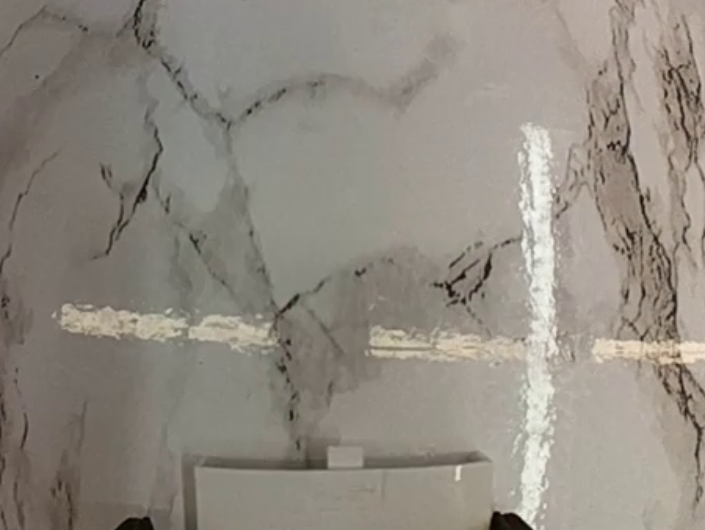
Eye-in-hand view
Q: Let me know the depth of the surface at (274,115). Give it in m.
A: 0.107
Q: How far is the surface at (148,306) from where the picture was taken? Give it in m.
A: 0.100
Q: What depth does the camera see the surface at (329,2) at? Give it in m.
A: 0.111
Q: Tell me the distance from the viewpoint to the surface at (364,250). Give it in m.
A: 0.104
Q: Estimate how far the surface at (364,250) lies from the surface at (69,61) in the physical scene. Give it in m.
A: 0.082
